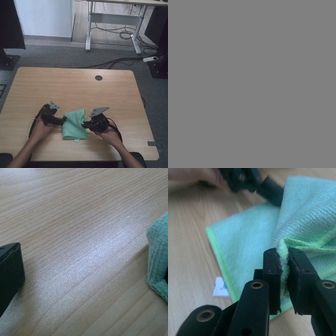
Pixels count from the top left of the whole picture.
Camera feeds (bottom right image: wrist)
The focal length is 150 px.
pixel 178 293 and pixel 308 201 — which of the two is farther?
pixel 178 293

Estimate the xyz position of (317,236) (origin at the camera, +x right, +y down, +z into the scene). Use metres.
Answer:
(0.042, -0.010, 0.093)

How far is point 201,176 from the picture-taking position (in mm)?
207

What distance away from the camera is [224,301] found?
0.16 metres

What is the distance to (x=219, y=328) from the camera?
0.178 feet

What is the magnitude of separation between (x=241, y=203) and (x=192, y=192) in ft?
0.32

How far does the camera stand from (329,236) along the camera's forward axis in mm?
89

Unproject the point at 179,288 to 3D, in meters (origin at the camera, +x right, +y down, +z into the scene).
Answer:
(-0.079, 0.041, 0.178)

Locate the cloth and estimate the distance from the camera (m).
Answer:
(327, 213), 0.085 m

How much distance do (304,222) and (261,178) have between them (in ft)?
0.32

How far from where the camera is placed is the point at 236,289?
0.15 metres

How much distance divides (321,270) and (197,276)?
0.13 m

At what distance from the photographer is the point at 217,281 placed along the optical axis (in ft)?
0.56

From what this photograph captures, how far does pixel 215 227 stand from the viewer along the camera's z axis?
7.64 inches

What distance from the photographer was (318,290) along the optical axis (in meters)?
0.06

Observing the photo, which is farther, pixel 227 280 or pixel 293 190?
pixel 227 280

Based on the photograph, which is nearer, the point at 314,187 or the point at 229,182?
the point at 314,187

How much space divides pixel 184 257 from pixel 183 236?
0.04 meters
